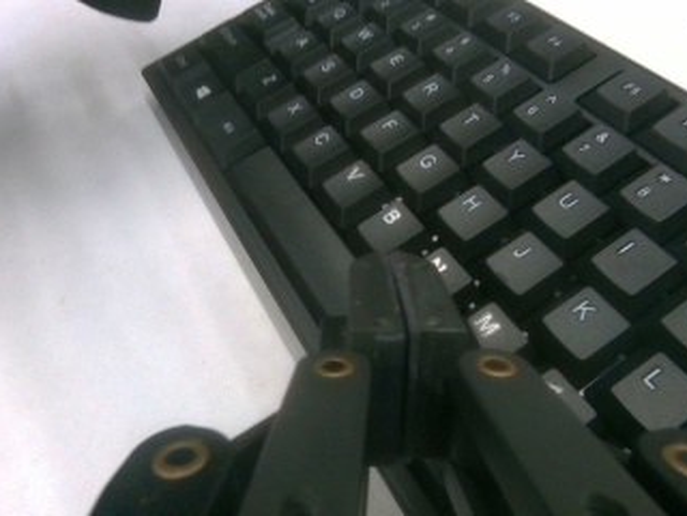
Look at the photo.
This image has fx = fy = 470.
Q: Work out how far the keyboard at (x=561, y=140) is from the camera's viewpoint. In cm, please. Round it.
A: 13
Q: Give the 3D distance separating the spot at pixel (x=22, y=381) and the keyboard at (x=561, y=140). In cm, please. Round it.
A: 17
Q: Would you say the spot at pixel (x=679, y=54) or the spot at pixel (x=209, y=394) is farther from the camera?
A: spot at pixel (x=679, y=54)
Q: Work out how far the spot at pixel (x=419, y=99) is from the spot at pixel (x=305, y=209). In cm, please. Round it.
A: 5
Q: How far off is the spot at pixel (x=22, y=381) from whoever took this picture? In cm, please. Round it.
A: 14
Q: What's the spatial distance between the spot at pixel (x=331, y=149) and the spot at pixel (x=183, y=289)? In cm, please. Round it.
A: 6
